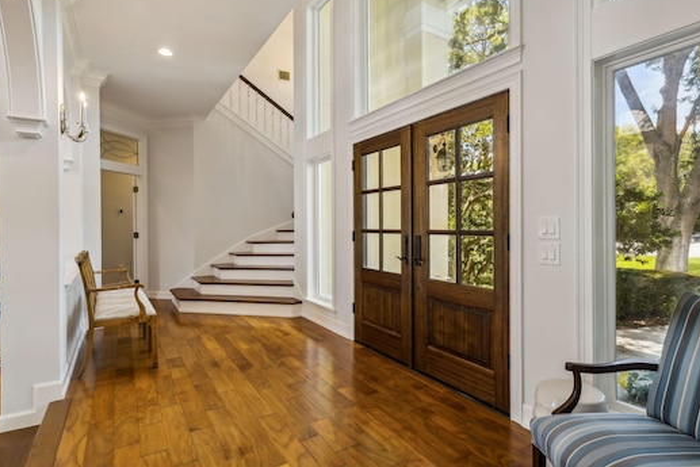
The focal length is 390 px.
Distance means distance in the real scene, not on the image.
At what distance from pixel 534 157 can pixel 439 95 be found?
0.93 metres

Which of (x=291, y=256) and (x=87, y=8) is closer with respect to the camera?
(x=87, y=8)

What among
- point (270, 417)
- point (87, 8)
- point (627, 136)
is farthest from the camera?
point (87, 8)

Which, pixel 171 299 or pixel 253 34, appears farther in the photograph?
pixel 171 299

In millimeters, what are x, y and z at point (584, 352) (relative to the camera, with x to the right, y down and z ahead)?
(1168, 594, 1941)

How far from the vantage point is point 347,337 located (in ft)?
13.2

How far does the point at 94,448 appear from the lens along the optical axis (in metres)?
2.04

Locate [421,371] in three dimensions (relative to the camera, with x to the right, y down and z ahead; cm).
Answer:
(56, 107, 304)

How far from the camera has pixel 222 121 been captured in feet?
21.4

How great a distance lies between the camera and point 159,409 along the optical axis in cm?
249

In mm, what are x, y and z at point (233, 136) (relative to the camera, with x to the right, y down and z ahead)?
(-1934, -1624, 6623)

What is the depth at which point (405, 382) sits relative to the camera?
289 centimetres

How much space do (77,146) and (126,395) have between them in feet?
9.15

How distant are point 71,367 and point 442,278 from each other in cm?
291

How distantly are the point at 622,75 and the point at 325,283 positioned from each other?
3581mm

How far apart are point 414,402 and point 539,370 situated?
81cm

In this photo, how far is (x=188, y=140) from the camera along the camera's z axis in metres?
6.37

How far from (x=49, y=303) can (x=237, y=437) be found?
1527 millimetres

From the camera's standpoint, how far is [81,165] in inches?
166

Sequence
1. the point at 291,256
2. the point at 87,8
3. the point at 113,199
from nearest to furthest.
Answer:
1. the point at 87,8
2. the point at 291,256
3. the point at 113,199

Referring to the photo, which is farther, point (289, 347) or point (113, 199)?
point (113, 199)

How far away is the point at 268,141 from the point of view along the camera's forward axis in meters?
6.89

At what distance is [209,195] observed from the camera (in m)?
6.43
